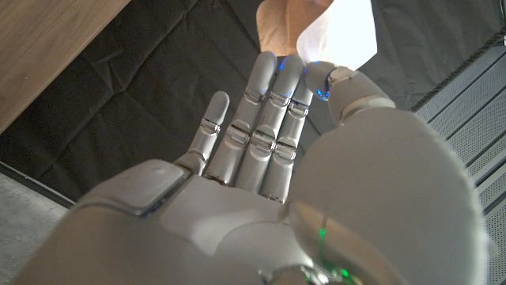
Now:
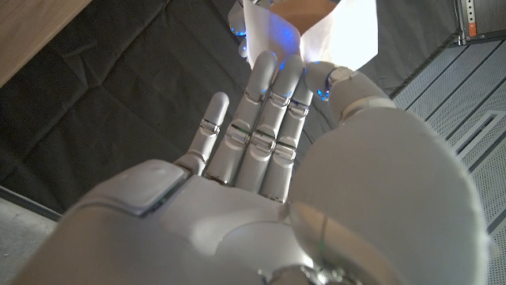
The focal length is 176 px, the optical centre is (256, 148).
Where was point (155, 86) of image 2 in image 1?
[174, 92]
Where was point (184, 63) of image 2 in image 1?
[203, 69]
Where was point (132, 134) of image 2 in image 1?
[152, 138]
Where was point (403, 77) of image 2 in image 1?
[436, 81]
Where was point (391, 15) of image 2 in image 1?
[425, 15]
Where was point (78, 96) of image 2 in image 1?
[105, 101]
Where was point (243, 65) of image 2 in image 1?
hidden
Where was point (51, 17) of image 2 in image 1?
[83, 28]
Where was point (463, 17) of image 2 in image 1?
out of view
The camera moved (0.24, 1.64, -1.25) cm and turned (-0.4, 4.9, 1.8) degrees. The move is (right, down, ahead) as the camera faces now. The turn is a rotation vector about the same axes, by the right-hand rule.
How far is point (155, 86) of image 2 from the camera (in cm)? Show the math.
Same point in image 1: (174, 92)
Lens distortion: small
Without the rotation = (174, 92) rotated by (0.4, -4.9, -1.8) degrees = (153, 91)
Parallax in y = 91 − 86 = 5 px, too small to triangulate
Depth ≈ 53.4 cm
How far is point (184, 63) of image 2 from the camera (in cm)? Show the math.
Same point in image 1: (203, 69)
Lens distortion: small, but non-square pixels can throw off triangulation
Depth ≈ 53.7 cm
